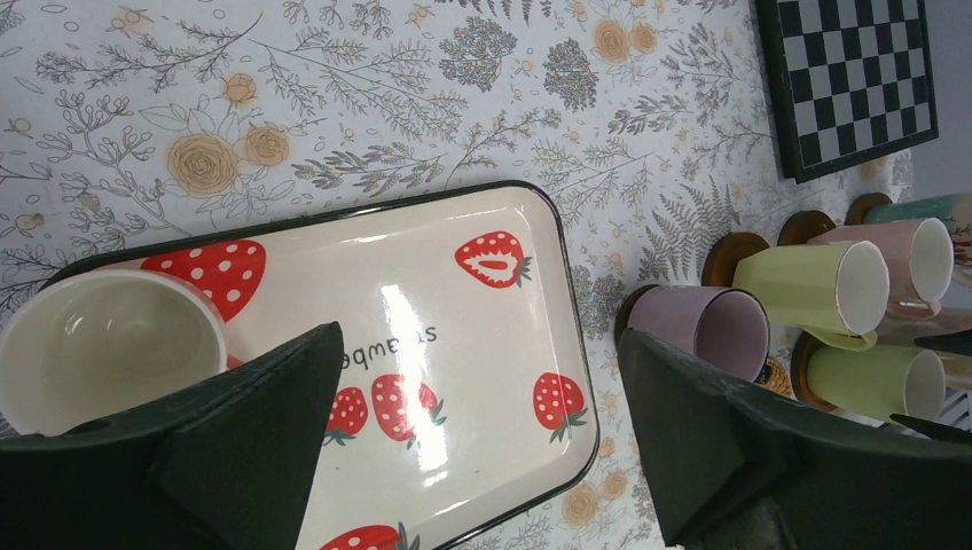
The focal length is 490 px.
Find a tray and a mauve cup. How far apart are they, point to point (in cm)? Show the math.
Tray: pixel (451, 303), depth ≈ 38.7 cm
Mauve cup: pixel (683, 308), depth ≈ 40.0 cm
Difference across the image ≈ 18.8 cm
Depth difference = 40.0 - 38.7 = 1.3 cm
Distance = sqrt(difference across the image^2 + depth difference^2) = sqrt(18.8^2 + 1.3^2) = 18.8 cm
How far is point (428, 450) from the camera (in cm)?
38.2
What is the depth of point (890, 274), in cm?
47.7
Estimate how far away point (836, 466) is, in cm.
6.0
